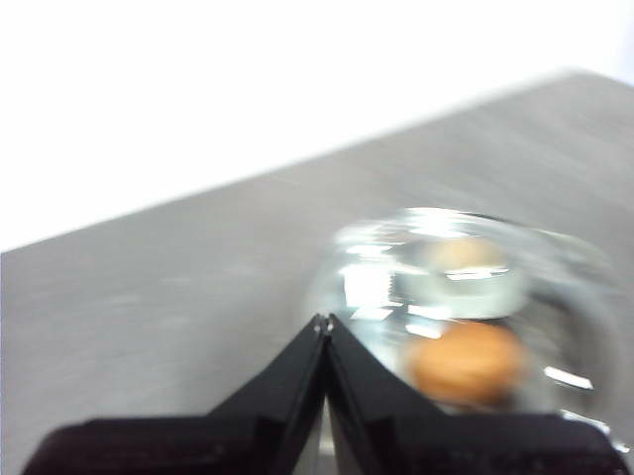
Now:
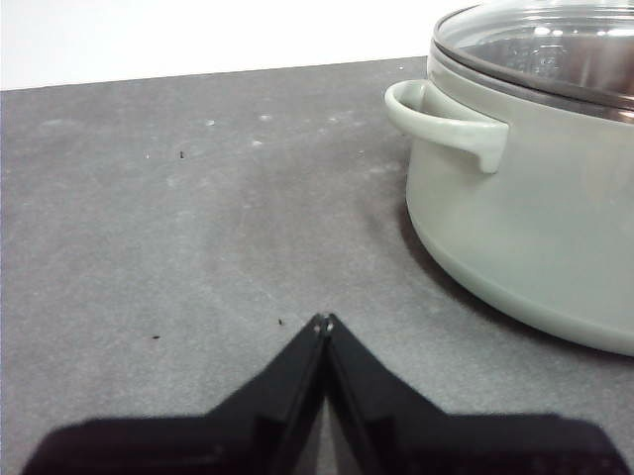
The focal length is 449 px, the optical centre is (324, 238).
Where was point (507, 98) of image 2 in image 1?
hidden
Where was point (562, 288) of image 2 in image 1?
out of view
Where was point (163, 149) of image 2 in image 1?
[79, 356]
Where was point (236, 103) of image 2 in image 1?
[130, 267]
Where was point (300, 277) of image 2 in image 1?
out of view
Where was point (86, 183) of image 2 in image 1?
[21, 423]
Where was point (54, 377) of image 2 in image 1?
out of view
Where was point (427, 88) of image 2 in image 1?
hidden
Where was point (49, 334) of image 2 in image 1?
out of view
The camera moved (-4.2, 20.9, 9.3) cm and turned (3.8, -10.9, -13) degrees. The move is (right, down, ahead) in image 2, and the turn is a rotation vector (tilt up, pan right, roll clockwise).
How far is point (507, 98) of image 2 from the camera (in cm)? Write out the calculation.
Same point in image 1: hidden, so can't triangulate
Depth ≈ 19.8 cm
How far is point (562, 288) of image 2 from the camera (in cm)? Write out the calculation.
Same point in image 1: out of view, so can't triangulate
Depth ≈ 21.4 cm
